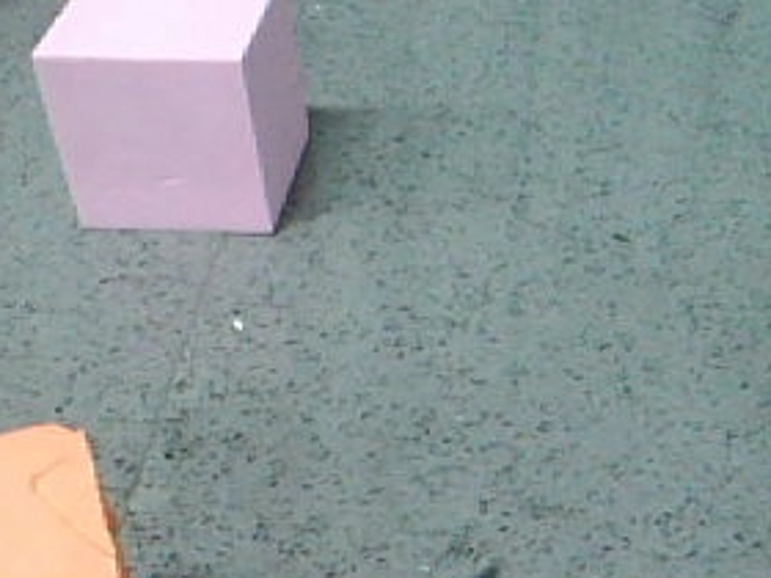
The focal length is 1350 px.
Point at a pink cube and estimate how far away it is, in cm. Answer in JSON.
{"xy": [169, 67], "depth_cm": 38.7}
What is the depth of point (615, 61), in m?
0.493
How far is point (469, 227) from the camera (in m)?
0.421
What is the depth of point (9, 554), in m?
0.248
